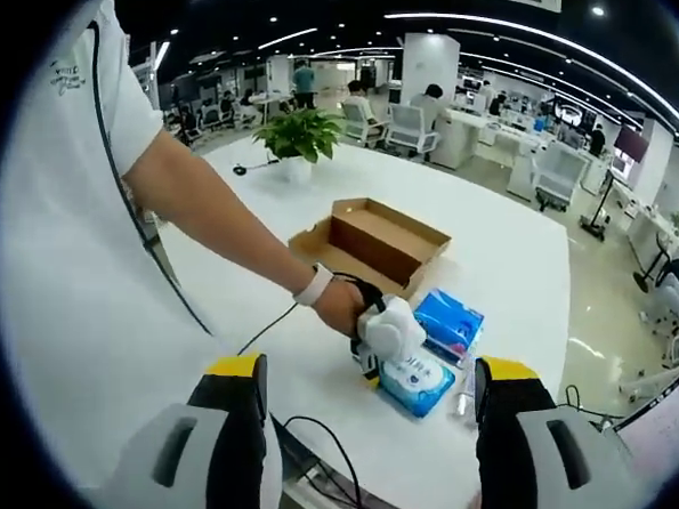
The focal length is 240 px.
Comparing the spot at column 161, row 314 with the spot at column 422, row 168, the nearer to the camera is the spot at column 161, row 314.
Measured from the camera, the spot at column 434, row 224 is 76.6 centimeters away.
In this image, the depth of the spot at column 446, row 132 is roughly 276.5 centimeters.
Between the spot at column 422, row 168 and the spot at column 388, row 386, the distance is 108.3 centimeters.
